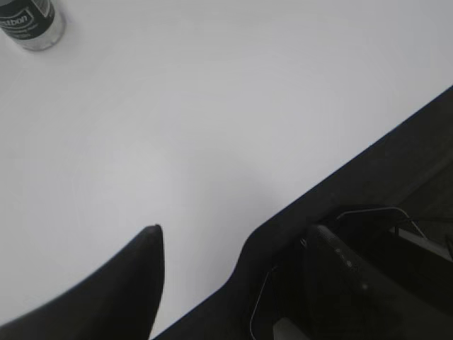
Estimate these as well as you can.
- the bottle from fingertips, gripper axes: Left: 19.8 cm, up: 7.2 cm, forward: 27.3 cm.
